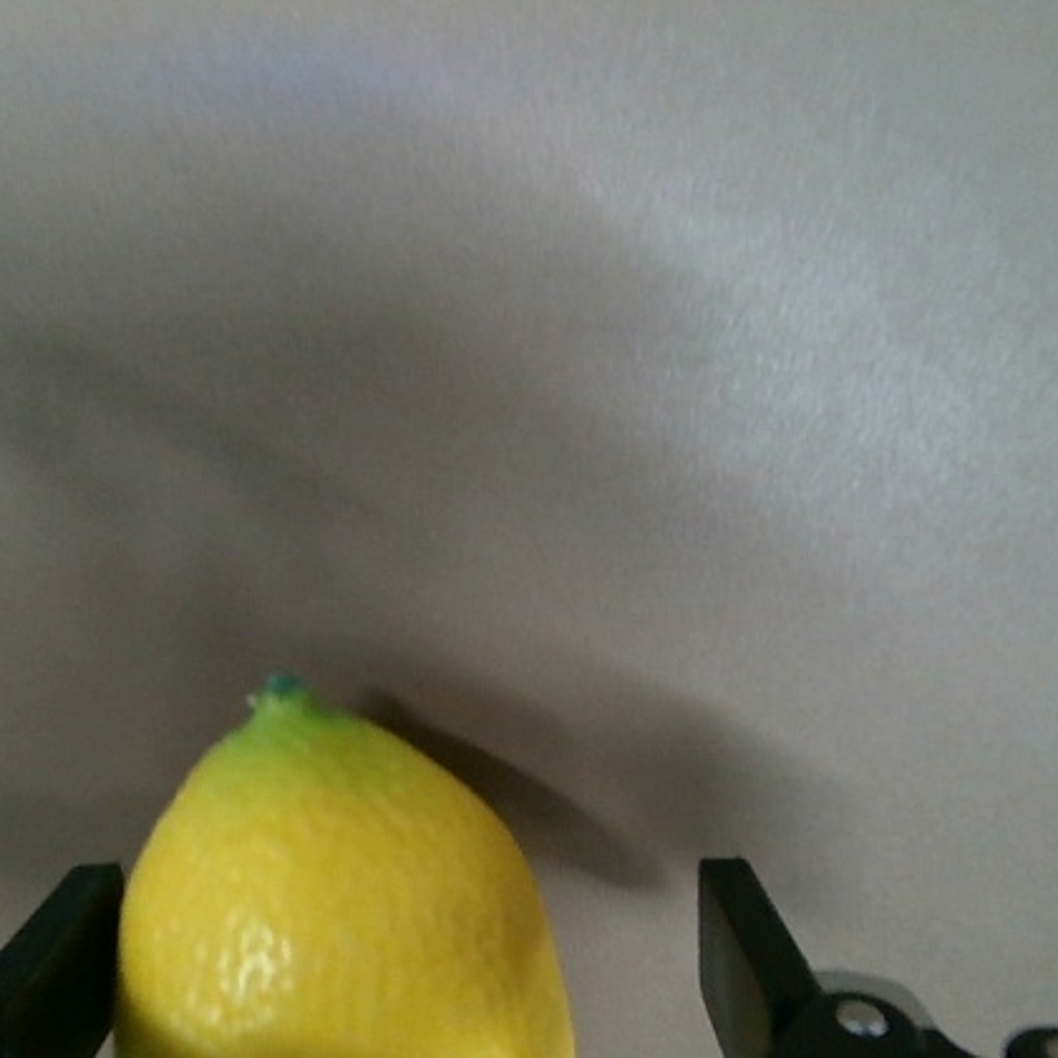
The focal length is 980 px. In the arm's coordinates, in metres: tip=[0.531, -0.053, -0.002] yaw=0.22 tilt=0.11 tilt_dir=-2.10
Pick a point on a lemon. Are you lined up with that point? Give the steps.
Lemon: at (343, 945)
Spot straight below the gripper: (415, 874)
Gap right in the image ≈ -0.001 m
Gap up in the image ≈ 0.021 m, ignoring height (the point only appears below the landing spot because of the viewpoint)
Image right, in the arm's axes = (cos(yaw), sin(yaw)) = (cos(0.22), sin(0.22)) = (0.976, 0.218)
Image up, in the arm's axes = (-sin(yaw), cos(yaw)) = (-0.218, 0.976)
Move = gap right × image right + gap up × image up = -0.001 × (0.976, 0.218) + 0.021 × (-0.218, 0.976) = (-0.006, 0.020) m
Goal = tip + move = (0.531, -0.053) + (-0.006, 0.020) = (0.525, -0.033) m
Length of the move = √((-0.006)² + 0.020²) = 0.021 m
Lined up (within 0.02 m)? 0.021 ≥ 0.02, so no
